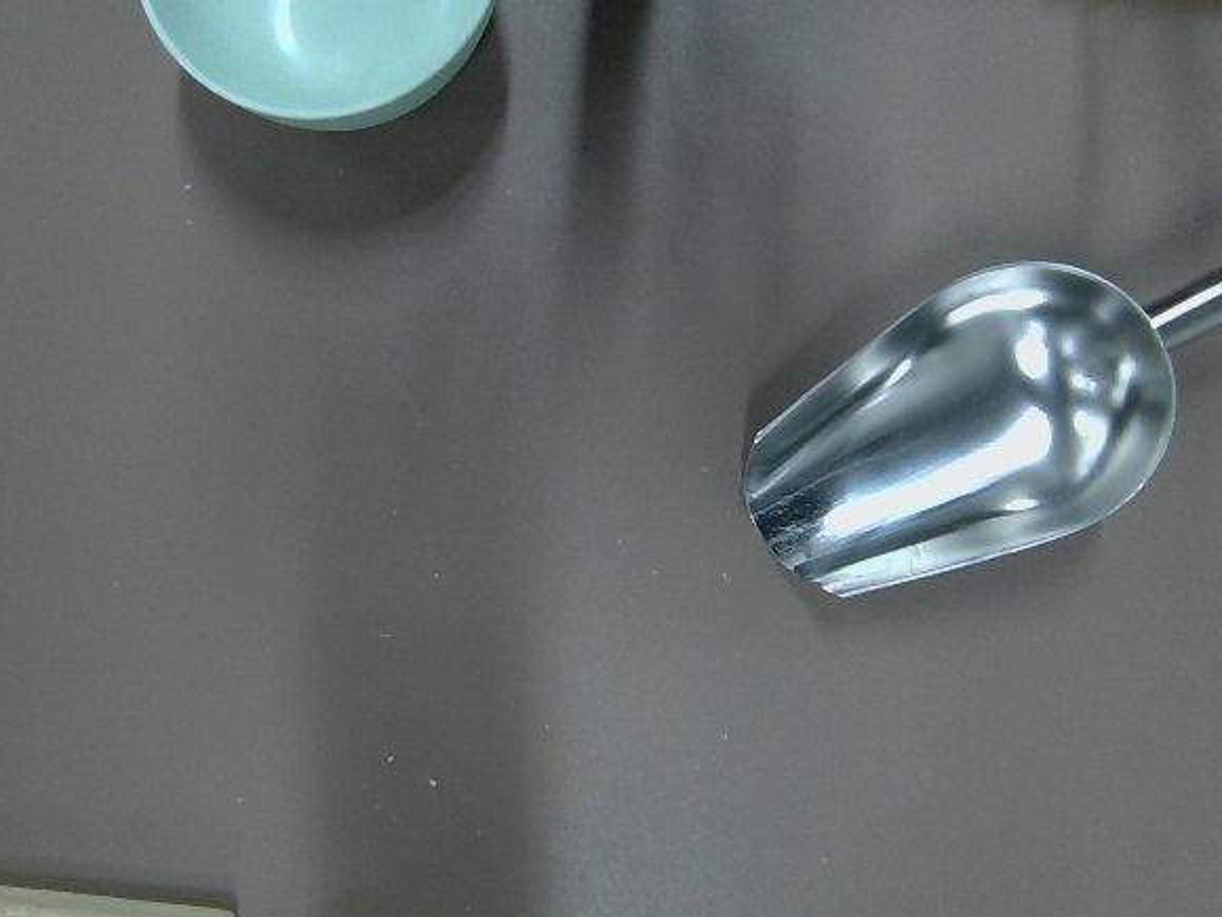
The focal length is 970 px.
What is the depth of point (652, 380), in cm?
38.6
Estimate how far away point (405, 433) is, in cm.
39.2
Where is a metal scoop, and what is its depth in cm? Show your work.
Location: (1008, 412)
Edges: (950, 286), (1035, 542)
Span in the image = √((1035 - 950)² + (542 - 286)²) = 270 px
Actual span ≈ 9.8 cm
Depth = focal length · actual span / span in the image = 970 · 9.8 / 270 = 35.2 cm
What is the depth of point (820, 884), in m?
0.379
